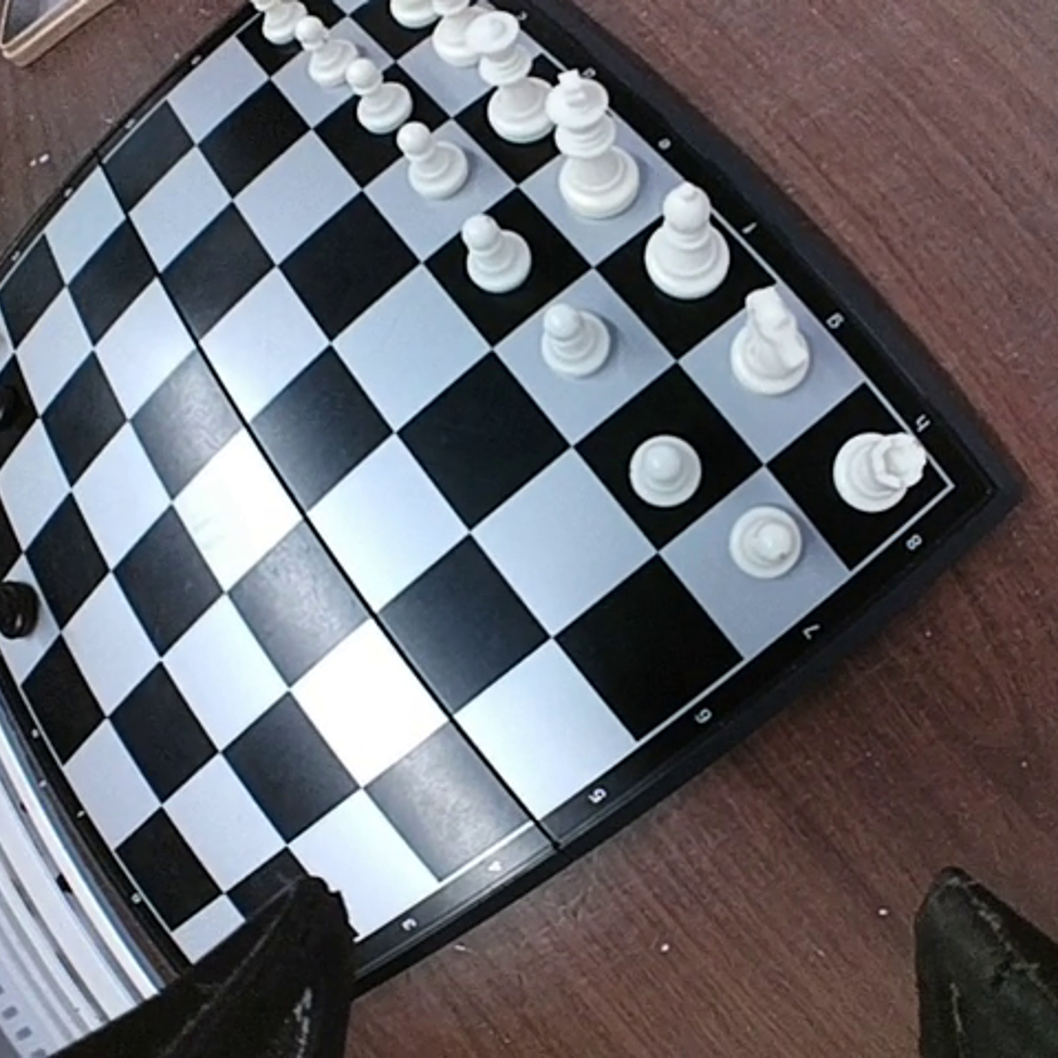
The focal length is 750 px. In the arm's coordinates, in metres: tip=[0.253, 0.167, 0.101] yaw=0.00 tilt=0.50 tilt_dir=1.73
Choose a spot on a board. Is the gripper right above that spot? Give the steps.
Board: at (373, 638)
Where the gripper would land: (657, 784)
Error right in the picture ≈ -0.069 m
Error up in the picture ≈ 0.035 m
Picture right, in the arm's axes = (cos(yaw), sin(yaw)) = (cos(0.00), sin(0.00)) = (1.000, 0.000)
Picture up, in the arm's axes = (-sin(yaw), cos(yaw)) = (0.000, 1.000)
Move = error right * picture right + error up * picture up = -0.069 * (1.000, 0.000) + 0.035 * (0.000, 1.000) = (-0.069, 0.035) m
New position = tip + move = (0.253, 0.167) + (-0.069, 0.035) = (0.184, 0.202) m
Distance to move = sqrt((-0.069)^2 + 0.035^2) = 0.077 m
Lined up (within 0.02 m)? 0.077 >= 0.02, so no
